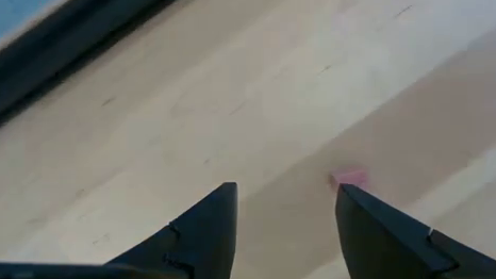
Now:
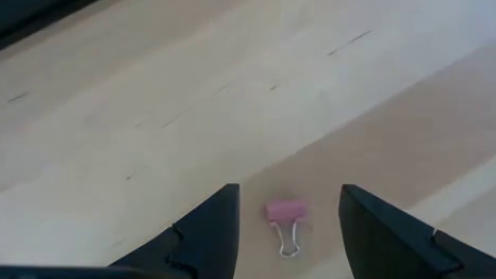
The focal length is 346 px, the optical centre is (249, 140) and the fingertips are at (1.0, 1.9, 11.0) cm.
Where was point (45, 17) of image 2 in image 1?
[130, 25]
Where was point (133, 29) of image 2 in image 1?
[202, 28]
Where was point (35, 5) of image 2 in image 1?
[123, 17]
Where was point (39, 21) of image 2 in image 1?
[126, 30]
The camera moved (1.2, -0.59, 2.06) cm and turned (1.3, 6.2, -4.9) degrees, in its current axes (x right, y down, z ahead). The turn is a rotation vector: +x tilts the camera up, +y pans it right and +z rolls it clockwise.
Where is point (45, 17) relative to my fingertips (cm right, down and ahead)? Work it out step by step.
Match in image 1: (130, 25)
Lens distortion: small
Without the rotation = (130, 25) rotated by (-1.3, -6.2, 4.9) degrees = (98, 17)
Parallax in x = 98 - 45 = 53 px
Pixels from centre = 98 - 249 = -151 px
Depth = (focal length × move right - pixels from centre × move ahead) / parallax = (346 × 1.2 - (-151) × 2.06) / 53 = (415.2 - (-311.06)) / 53 = 726.26 / 53 = 13.7 cm
Right of the camera = (x - centre x) × depth / focal length = (45 - 249) × 13.7 / 346 = -8.1 cm
Down from the camera = (y - centre y) × depth / focal length = (17 - 140) × 13.7 / 346 = -4.9 cm
Offset = (right, down, depth) - fingertips = (-8.1, -4.9, 13.7) - (1.0, 1.9, 11.0) = (-9.1, -6.8, 2.7) cm
Between the fingers? no
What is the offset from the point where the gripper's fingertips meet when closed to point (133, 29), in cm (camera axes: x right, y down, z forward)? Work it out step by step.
Match in image 1: (202, 28)
Lens distortion: small
Without the rotation = (202, 28) rotated by (-1.3, -6.2, 4.9) degrees = (173, 29)
Parallax in x = 173 - 133 = 40 px
Pixels from centre = 173 - 249 = -76 px
Depth = (focal length × move right - pixels from centre × move ahead) / parallax = (346 × 1.2 - (-76) × 2.06) / 40 = (415.2 - (-156.56)) / 40 = 571.76 / 40 = 14.3 cm
Right of the camera = (x - centre x) × depth / focal length = (133 - 249) × 14.3 / 346 = -4.8 cm
Down from the camera = (y - centre y) × depth / focal length = (29 - 140) × 14.3 / 346 = -4.6 cm
Offset = (right, down, depth) - fingertips = (-4.8, -4.6, 14.3) - (1.0, 1.9, 11.0) = (-5.8, -6.5, 3.3) cm
Between the fingers? no
